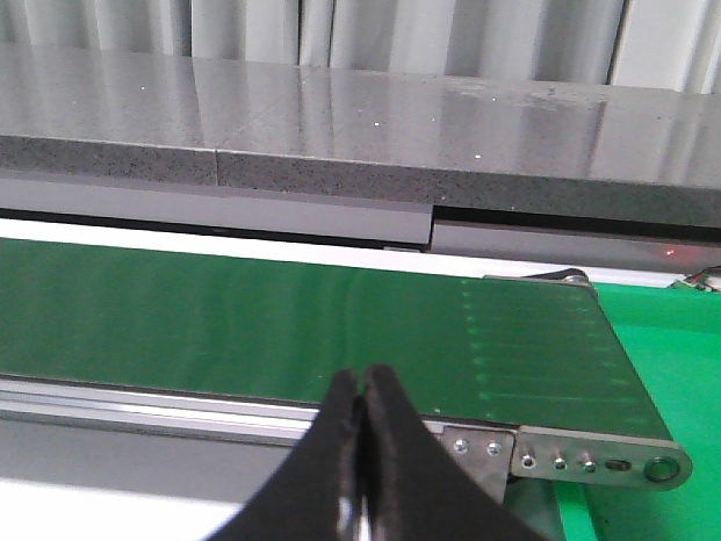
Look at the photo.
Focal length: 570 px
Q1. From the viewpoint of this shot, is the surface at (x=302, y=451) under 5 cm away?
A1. No.

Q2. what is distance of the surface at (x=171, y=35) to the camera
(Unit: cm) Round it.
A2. 110 cm.

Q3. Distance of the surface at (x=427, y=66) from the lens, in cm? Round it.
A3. 109 cm.

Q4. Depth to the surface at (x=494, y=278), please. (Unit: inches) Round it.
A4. 16 in.

